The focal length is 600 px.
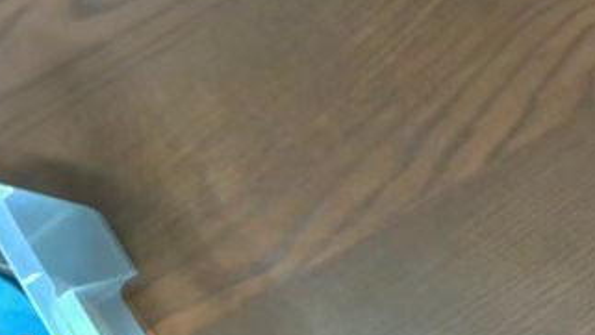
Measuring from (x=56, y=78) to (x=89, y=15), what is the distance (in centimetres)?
5.5

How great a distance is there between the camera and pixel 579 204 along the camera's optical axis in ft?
1.220

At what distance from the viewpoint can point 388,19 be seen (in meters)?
0.413

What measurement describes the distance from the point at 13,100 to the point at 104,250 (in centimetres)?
15.7

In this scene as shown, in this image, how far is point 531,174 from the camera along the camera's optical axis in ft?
1.249

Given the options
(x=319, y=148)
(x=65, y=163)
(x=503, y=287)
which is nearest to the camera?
(x=503, y=287)

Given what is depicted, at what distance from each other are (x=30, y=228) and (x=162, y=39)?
0.184 meters

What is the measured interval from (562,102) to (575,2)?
6.7 centimetres

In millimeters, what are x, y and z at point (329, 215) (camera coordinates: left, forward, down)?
(-22, 411, 33)

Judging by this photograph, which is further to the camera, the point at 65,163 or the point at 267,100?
the point at 65,163

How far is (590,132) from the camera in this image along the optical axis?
1.227 ft

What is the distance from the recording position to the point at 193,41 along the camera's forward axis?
0.447 m

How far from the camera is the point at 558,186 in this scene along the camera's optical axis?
0.376 meters

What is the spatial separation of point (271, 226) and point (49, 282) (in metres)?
0.154

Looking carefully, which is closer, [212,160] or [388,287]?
[388,287]

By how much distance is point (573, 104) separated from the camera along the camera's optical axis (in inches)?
14.89

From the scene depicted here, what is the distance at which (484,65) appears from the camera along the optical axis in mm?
394

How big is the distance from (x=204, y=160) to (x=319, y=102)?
9.2 cm

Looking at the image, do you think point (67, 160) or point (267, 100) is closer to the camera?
point (267, 100)

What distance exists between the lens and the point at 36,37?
480mm

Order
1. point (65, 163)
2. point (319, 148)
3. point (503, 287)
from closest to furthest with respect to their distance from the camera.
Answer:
point (503, 287) < point (319, 148) < point (65, 163)

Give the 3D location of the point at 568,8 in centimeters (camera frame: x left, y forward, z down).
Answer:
(-17.8, 38.4, -10.5)

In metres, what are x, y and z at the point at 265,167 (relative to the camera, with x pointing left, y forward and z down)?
(0.021, 0.425, 0.000)
